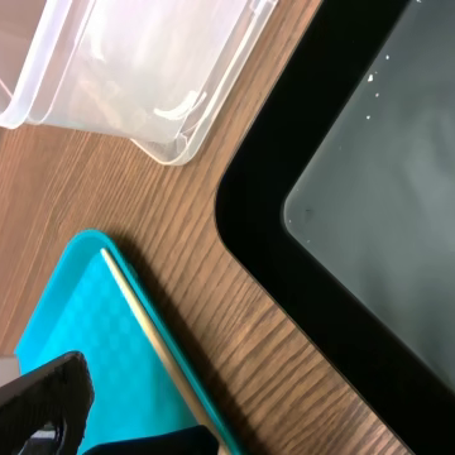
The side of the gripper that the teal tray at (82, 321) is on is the left.
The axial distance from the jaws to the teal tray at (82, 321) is 7.5 in.
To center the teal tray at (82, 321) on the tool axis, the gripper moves 6.3 in to the left and 5.2 in down.
